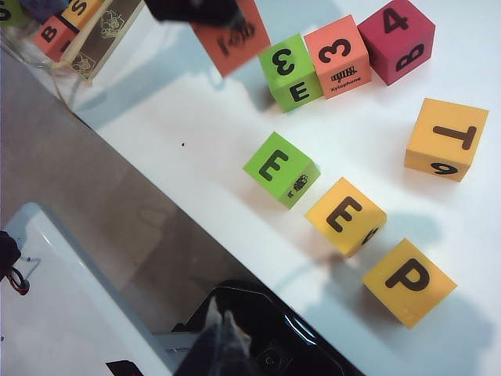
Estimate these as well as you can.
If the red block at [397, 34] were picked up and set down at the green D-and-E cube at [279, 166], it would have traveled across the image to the left.
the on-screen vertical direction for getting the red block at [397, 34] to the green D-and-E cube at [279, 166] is down
